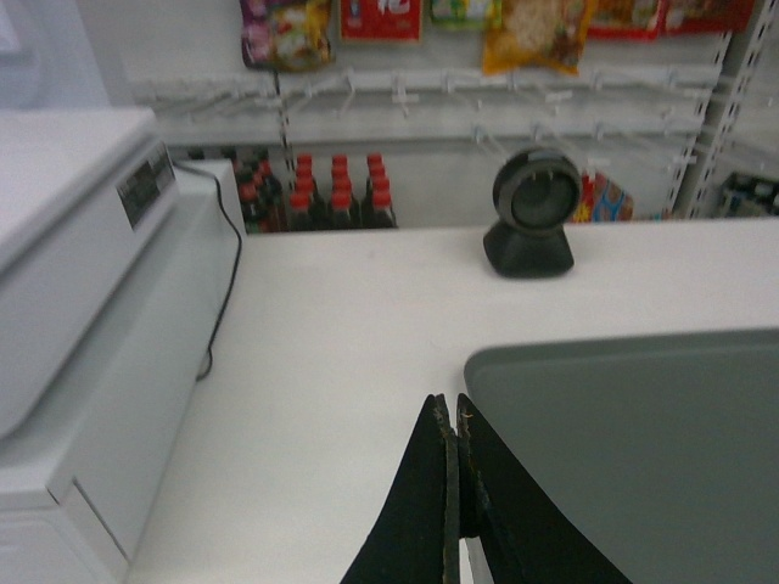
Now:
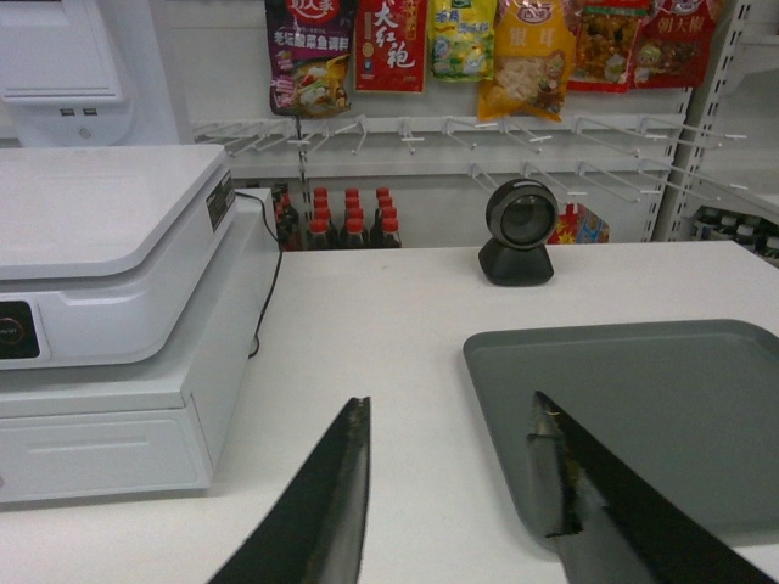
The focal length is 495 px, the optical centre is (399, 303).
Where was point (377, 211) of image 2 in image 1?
[368, 180]
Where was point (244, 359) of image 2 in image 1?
[187, 387]
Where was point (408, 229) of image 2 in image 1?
[403, 201]
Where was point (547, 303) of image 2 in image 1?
[566, 302]
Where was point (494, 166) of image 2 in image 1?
[501, 128]
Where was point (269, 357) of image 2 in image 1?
[224, 379]
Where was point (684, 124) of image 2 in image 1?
[719, 78]
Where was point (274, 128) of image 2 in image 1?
[249, 85]
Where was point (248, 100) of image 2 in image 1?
[218, 52]
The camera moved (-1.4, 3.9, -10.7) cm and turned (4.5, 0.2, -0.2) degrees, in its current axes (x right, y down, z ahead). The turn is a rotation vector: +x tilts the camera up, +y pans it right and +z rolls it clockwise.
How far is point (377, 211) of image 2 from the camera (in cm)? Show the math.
Match in image 1: (368, 180)
Lens distortion: small
Corrected for the turn = (368, 180) rotated by (-4.5, -0.2, 0.2) degrees = (367, 220)
Disparity in x = 367 - 377 = -10 px
Pixels from centre = 367 - 399 = -32 px
Depth = (focal length · move right - pixels from centre · move ahead) / disparity = (495 · (-1.4) - (-32) · (-10.7)) / (-10) = (-693 - 342.4) / (-10) = -1035.4 / (-10) = 103.5 cm
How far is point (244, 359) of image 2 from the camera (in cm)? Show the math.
Match in image 1: (187, 387)
Lens distortion: small
Corrected for the turn = (187, 387) rotated by (-4.5, -0.2, 0.2) degrees = (181, 427)
Disparity in y = 427 - 359 = 68 px
Pixels from centre = 427 - 303 = 124 px
Depth = (focal length · move down - pixels from centre · move ahead) / disparity = (495 · 3.9 - 124 · (-10.7)) / 68 = (1930.5 - (-1326.8)) / 68 = 3257.3 / 68 = 47.9 cm
